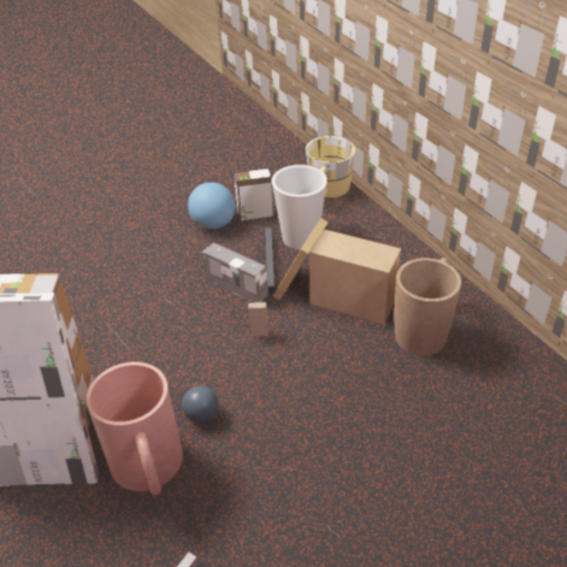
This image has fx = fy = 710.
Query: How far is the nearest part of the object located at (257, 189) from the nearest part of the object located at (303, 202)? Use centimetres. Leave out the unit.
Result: 3.3
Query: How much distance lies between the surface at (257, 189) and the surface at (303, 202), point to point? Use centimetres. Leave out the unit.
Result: 11.2
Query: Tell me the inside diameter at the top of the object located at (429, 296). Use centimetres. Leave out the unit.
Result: 6.6
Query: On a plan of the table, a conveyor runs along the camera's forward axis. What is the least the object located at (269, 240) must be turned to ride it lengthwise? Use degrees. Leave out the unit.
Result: 1
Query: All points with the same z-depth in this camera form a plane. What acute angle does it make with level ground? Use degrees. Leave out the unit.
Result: 47
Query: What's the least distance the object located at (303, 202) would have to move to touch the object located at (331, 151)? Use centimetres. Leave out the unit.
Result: 3.8
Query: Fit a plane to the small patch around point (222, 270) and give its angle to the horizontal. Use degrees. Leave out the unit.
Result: 90
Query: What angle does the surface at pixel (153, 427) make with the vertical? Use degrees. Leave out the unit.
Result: 0
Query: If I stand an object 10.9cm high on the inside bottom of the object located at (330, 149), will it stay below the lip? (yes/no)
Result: no
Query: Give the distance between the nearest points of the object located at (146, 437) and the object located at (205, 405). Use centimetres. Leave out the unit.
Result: 2.0
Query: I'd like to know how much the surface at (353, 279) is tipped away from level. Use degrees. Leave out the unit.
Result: 90
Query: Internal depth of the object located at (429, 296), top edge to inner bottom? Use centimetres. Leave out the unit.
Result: 9.4
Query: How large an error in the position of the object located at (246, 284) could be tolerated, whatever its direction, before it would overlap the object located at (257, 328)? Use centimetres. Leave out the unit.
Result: 4.7
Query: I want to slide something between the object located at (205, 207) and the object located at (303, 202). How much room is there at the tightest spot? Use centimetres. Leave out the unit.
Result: 6.8
